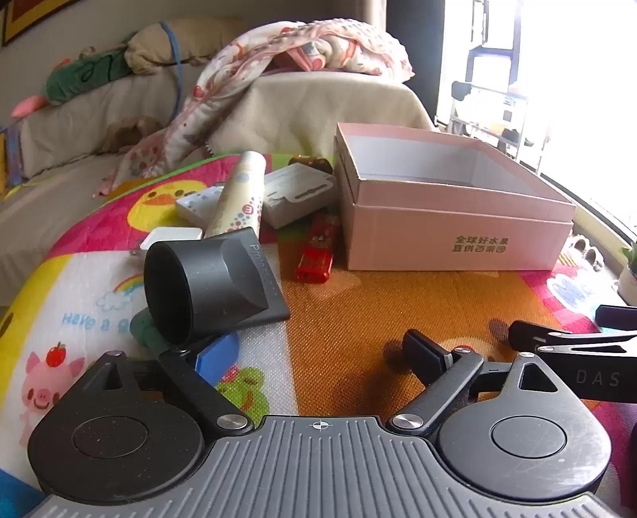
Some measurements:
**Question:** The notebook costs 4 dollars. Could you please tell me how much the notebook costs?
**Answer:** The notebook costs 4 dollars.

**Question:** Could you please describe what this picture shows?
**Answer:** A robot gripper faces a table with a colourful cartoon-patterned cover, on which sit a pink box, a dark grey nozzle, a small red toy car and other small items, with a sofa and a bright window behind.

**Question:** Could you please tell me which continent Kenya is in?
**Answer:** Africa

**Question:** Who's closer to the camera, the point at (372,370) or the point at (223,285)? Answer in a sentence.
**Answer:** It's the point at (223,285).

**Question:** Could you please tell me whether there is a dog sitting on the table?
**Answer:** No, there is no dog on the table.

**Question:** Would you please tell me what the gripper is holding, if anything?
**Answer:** Nothing, as far as can be seen.

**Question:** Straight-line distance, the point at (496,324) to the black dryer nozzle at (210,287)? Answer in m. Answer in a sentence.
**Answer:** I get 0.172 m.

